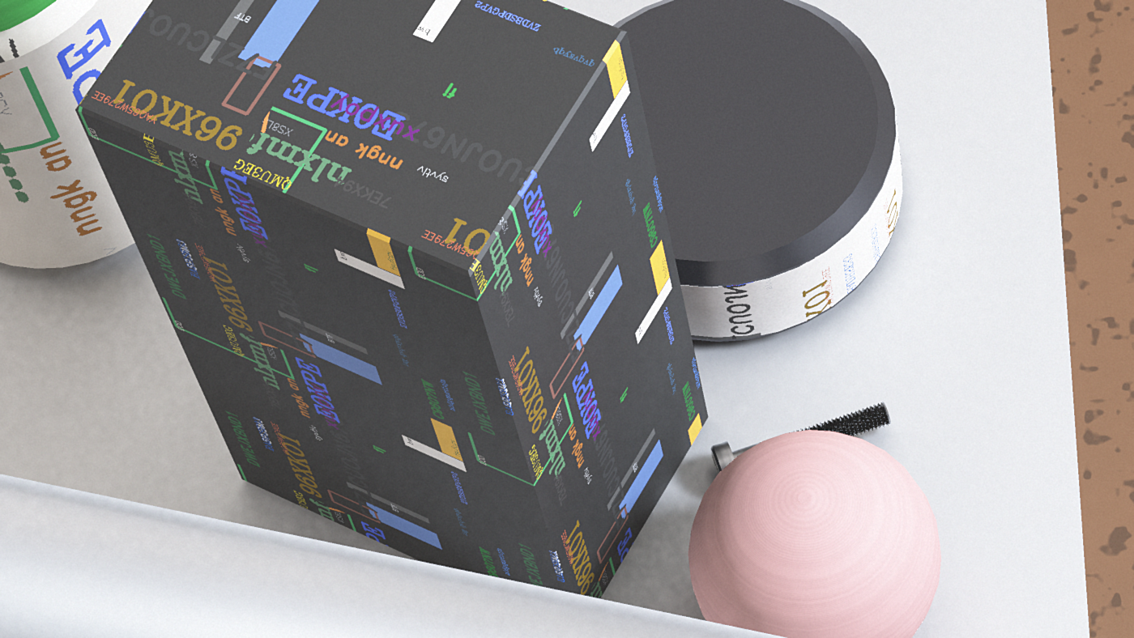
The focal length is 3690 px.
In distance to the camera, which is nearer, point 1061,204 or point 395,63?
point 395,63

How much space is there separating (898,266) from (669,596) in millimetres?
103

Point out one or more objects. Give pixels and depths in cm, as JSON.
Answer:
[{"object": "ball", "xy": [816, 542], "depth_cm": 80.4}]

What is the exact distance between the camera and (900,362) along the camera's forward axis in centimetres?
88.6

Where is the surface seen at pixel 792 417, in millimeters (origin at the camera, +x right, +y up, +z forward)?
(54, -24, 882)

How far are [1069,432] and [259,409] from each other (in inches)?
7.51

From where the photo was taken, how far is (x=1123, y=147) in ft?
3.794

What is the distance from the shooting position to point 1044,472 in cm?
86.6

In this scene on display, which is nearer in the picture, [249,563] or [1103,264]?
[249,563]

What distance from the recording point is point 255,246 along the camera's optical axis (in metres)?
0.765

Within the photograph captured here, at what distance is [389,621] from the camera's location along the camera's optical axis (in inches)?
17.25

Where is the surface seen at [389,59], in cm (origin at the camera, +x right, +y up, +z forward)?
(-3.6, 5.3, 74.8)

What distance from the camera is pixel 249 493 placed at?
0.892 meters

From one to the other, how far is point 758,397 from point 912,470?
0.139ft

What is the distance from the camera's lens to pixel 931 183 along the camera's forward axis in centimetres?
91.0

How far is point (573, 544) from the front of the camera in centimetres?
83.3

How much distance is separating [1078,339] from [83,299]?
1.119 ft

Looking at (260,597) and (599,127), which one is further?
(599,127)
